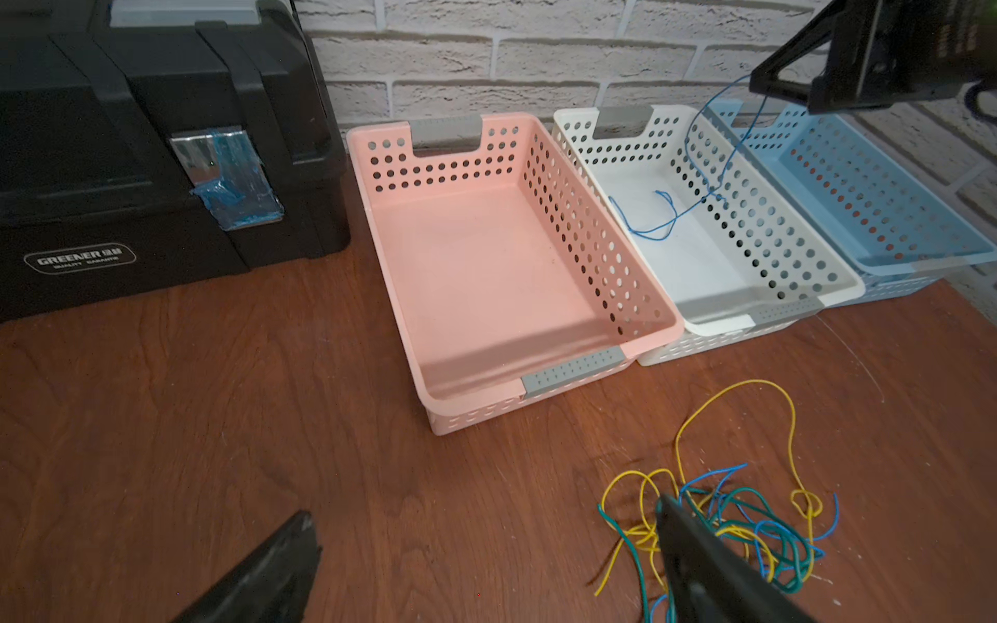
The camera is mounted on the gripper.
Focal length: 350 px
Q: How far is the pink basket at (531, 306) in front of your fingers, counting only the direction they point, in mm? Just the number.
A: 264
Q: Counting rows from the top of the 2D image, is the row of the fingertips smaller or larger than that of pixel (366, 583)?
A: smaller
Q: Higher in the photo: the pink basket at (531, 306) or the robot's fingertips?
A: the pink basket at (531, 306)
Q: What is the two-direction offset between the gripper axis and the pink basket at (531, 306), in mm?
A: 41 right / 63 down
